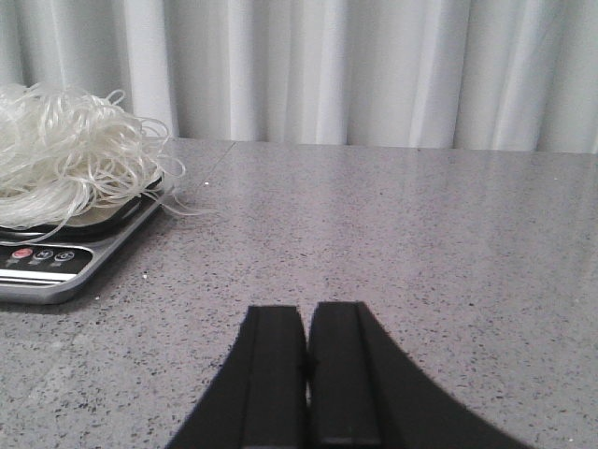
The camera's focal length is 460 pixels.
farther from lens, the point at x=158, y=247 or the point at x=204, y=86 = The point at x=204, y=86
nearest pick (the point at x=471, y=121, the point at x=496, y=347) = The point at x=496, y=347
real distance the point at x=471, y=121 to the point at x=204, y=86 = 414 mm
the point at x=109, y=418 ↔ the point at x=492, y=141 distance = 658 mm
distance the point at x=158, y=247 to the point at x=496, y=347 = 260 mm
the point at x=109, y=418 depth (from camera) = 222 mm
